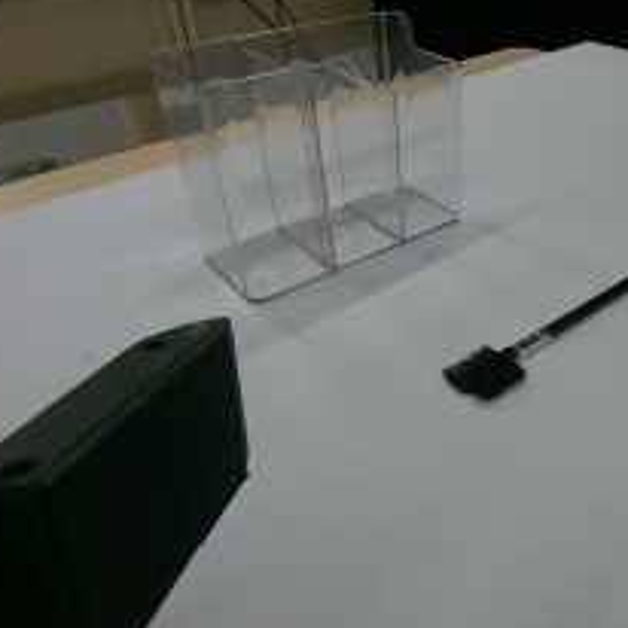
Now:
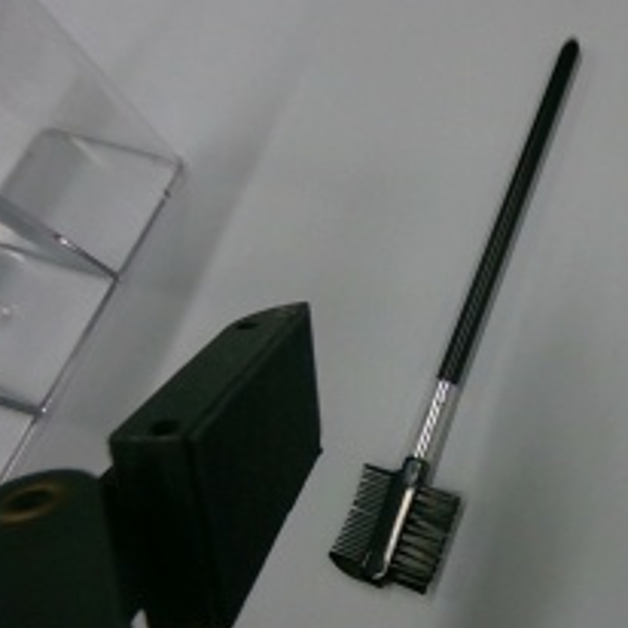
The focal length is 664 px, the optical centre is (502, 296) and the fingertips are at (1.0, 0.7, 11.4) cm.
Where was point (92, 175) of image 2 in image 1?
[413, 207]
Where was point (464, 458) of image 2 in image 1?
[539, 364]
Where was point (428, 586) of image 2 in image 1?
[488, 402]
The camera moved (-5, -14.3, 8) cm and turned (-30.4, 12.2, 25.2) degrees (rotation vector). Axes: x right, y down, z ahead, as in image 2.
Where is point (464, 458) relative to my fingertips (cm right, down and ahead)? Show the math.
In image 1: (539, 364)
Lens distortion: small
Without the rotation = (539, 364) rotated by (30.4, -12.2, -25.2) degrees = (339, 11)
Parallax in y = 11 - 458 = -447 px
Pixels from centre = 11 - 296 = -285 px
Depth = (focal length * move down - pixels from centre * move ahead) / parallax = (664 * (-14.3) - (-285) * 8) / (-447) = (-9495.2 - (-2280)) / (-447) = -7215.2 / (-447) = 16.1 cm
Right of the camera = (x - centre x) * depth / focal length = (464 - 502) * 16.1 / 664 = -0.9 cm
Down from the camera = (y - centre y) * depth / focal length = (458 - 296) * 16.1 / 664 = 3.9 cm
From the fingertips = (right, down, depth) - fingertips = (-0.9, 3.9, 16.1) - (1.0, 0.7, 11.4) = (-1.9, 3.2, 4.7) cm
Would the fingertips close on that exact spot? no
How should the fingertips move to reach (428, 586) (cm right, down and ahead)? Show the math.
In image 1: (488, 402)
Lens distortion: small
Without the rotation = (488, 402) rotated by (30.4, -12.2, -25.2) degrees = (309, 75)
Parallax in y = 75 - 586 = -511 px
Pixels from centre = 75 - 296 = -221 px
Depth = (focal length * move down - pixels from centre * move ahead) / parallax = (664 * (-14.3) - (-221) * 8) / (-511) = (-9495.2 - (-1768)) / (-511) = -7727.2 / (-511) = 15.1 cm
Right of the camera = (x - centre x) * depth / focal length = (428 - 502) * 15.1 / 664 = -1.7 cm
Down from the camera = (y - centre y) * depth / focal length = (586 - 296) * 15.1 / 664 = 6.6 cm
From the fingertips = (right, down, depth) - fingertips = (-1.7, 6.6, 15.1) - (1.0, 0.7, 11.4) = (-2.7, 5.9, 3.7) cm
Would the fingertips close on that exact spot? no
